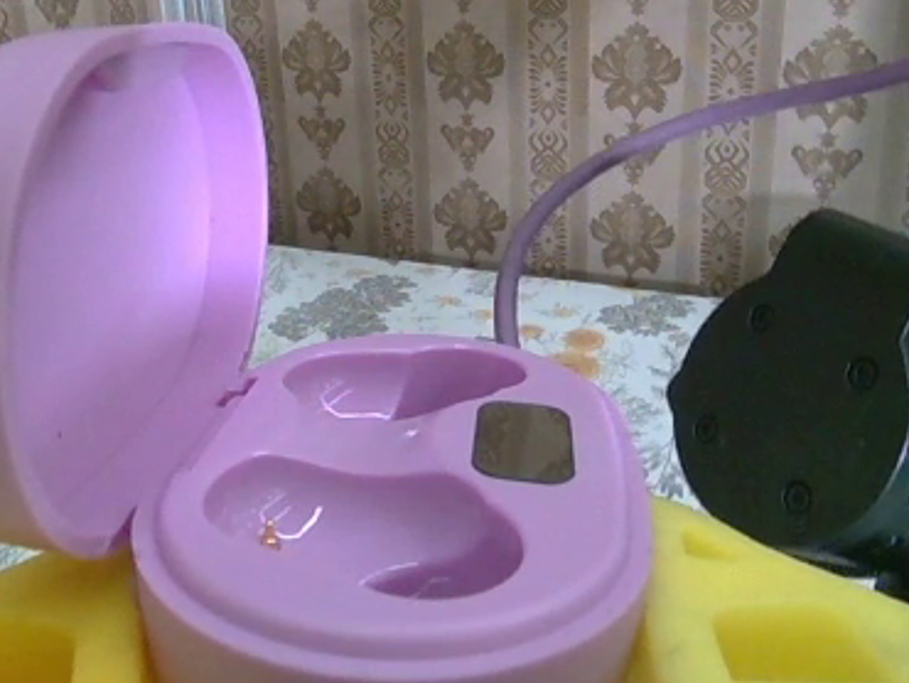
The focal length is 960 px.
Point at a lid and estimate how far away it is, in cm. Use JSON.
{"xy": [84, 212], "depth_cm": 9.0}
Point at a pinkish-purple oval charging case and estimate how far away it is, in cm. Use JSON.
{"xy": [389, 531], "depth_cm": 8.3}
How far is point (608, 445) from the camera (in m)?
0.088
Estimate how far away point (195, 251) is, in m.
0.111
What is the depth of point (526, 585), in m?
0.070
